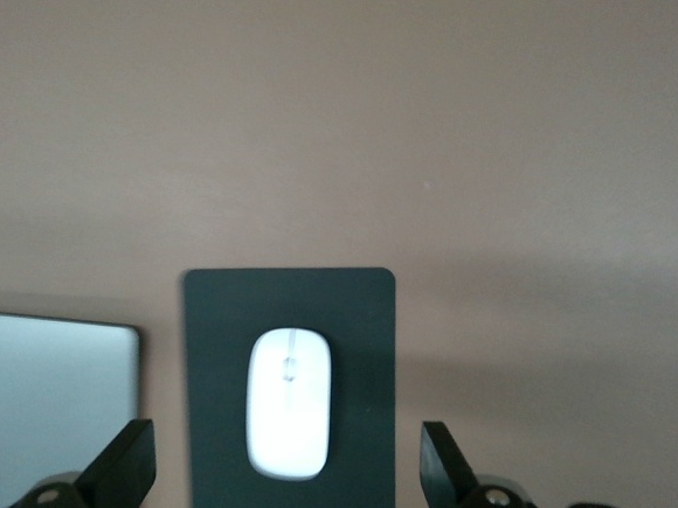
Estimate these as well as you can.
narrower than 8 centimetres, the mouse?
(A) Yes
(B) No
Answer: A
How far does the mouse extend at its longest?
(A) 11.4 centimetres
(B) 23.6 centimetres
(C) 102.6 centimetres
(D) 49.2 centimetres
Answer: A
